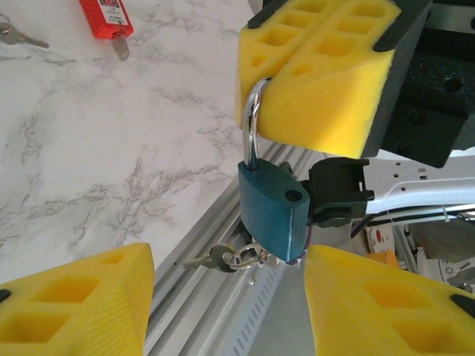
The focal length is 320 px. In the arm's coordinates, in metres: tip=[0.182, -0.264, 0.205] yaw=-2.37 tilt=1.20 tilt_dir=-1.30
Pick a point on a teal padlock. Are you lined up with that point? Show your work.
Teal padlock: at (271, 216)
Where the gripper would land if lowered vertically: (1, 283)
Offset right in the image ~ -0.002 m
Offset up in the image ~ 0.011 m
Image right, in the arm's axes = (cos(yaw), sin(yaw)) = (cos(-2.37), sin(-2.37)) = (-0.717, -0.697)
Image up, in the arm's axes = (-sin(yaw), cos(yaw)) = (0.697, -0.717)
Move = offset right * image right + offset up * image up = -0.002 * (-0.717, -0.697) + 0.011 * (0.697, -0.717) = (0.009, -0.006) m
Goal = tip + move = (0.182, -0.264) + (0.009, -0.006) = (0.191, -0.270) m
Length of the move = sqrt(0.009**2 + (-0.006)**2) = 0.011 m
Lined up (within 0.02 m)? 0.011 < 0.02, so yes
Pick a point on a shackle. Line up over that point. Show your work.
Shackle: at (251, 123)
Where the gripper would land if lowered vertically: (1, 283)
Offset right in the image ~ -0.015 m (measured in the arm's xy plane; from this camera angle, the point appears right of the landing spot)
Offset up in the image ~ 0.034 m
Image right, in the arm's axes = (cos(yaw), sin(yaw)) = (cos(-2.37), sin(-2.37)) = (-0.717, -0.697)
Image up, in the arm's axes = (-sin(yaw), cos(yaw)) = (0.697, -0.717)
Move = offset right * image right + offset up * image up = -0.015 * (-0.717, -0.697) + 0.034 * (0.697, -0.717) = (0.034, -0.014) m
Goal = tip + move = (0.182, -0.264) + (0.034, -0.014) = (0.216, -0.278) m
Length of the move = sqrt(0.034**2 + (-0.014)**2) = 0.037 m
Lined up to begin with (within 0.02 m)? 0.037 >= 0.02, so no
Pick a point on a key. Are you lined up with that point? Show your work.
Key: at (204, 258)
Where the gripper would land if lowered vertically: (1, 283)
Offset right in the image ~ 0.185 m
Offset up in the image ~ 0.039 m
Image right, in the arm's axes = (cos(yaw), sin(yaw)) = (cos(-2.37), sin(-2.37)) = (-0.717, -0.697)
Image up, in the arm's axes = (-sin(yaw), cos(yaw)) = (0.697, -0.717)
Move = offset right * image right + offset up * image up = 0.185 * (-0.717, -0.697) + 0.039 * (0.697, -0.717) = (-0.105, -0.157) m
Goal = tip + move = (0.182, -0.264) + (-0.105, -0.157) = (0.077, -0.421) m
Length of the move = sqrt((-0.105)**2 + (-0.157)**2) = 0.189 m
Lined up (within 0.02 m)? 0.189 >= 0.02, so no
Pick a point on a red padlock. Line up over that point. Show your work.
Red padlock: at (104, 11)
Where the gripper would land if lowered vertically: (1, 283)
Offset right in the image ~ 0.010 m
Offset up in the image ~ 0.251 m
Image right, in the arm's axes = (cos(yaw), sin(yaw)) = (cos(-2.37), sin(-2.37)) = (-0.717, -0.697)
Image up, in the arm's axes = (-sin(yaw), cos(yaw)) = (0.697, -0.717)
Move = offset right * image right + offset up * image up = 0.010 * (-0.717, -0.697) + 0.251 * (0.697, -0.717) = (0.168, -0.187) m
Goal = tip + move = (0.182, -0.264) + (0.168, -0.187) = (0.350, -0.451) m
Length of the move = sqrt(0.168**2 + (-0.187)**2) = 0.251 m
Lined up to begin with (within 0.02 m)? 0.251 >= 0.02, so no
